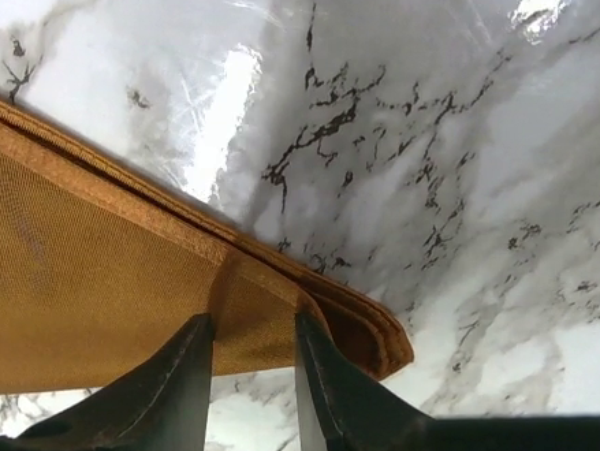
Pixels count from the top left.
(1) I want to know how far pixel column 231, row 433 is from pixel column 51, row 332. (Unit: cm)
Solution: About 7 cm.
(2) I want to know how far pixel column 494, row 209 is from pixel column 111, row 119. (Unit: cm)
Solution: About 9 cm.
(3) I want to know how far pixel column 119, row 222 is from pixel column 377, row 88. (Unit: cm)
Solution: About 8 cm.
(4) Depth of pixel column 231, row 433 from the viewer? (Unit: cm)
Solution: About 18 cm.
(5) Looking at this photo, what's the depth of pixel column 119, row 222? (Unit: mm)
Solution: About 142 mm.
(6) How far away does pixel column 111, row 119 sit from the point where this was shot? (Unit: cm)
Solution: About 13 cm.
